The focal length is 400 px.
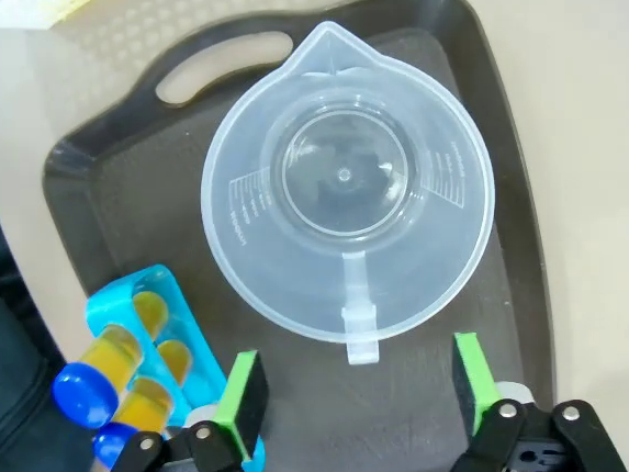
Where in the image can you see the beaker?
(346, 176)

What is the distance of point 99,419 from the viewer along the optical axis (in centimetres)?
15.8

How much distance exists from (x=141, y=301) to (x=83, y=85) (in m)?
0.156

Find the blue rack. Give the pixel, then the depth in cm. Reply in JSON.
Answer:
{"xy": [163, 296], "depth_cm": 23.7}

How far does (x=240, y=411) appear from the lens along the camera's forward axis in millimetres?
116

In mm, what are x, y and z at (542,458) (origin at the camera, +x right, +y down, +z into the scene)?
(60, 58, 81)

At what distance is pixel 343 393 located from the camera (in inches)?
10.77

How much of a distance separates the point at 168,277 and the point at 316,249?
0.105m

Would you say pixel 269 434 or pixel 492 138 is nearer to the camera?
pixel 492 138

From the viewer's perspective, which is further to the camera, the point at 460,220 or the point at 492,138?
the point at 492,138

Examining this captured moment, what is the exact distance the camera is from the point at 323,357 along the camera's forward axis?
266 mm

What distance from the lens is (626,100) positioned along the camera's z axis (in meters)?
0.209

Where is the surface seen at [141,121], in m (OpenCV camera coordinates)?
(-0.109, -0.073, 0.228)

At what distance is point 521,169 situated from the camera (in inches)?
7.84

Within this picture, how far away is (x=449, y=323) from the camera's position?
0.254m

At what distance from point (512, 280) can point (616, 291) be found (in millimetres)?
105

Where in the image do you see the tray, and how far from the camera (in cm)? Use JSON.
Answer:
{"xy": [104, 213], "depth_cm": 25.0}

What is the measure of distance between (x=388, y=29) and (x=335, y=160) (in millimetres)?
85

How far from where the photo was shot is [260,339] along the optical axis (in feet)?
0.872

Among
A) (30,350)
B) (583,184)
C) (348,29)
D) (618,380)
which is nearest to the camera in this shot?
(348,29)
